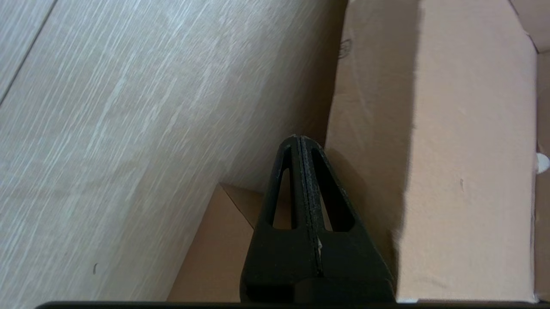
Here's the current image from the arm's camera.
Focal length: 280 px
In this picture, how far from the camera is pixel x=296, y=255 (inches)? 2.9 inches
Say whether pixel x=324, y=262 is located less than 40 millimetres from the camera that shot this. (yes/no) no
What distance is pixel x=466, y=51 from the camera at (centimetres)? 16.7 centimetres
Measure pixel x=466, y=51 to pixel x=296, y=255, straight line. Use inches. 6.7 inches
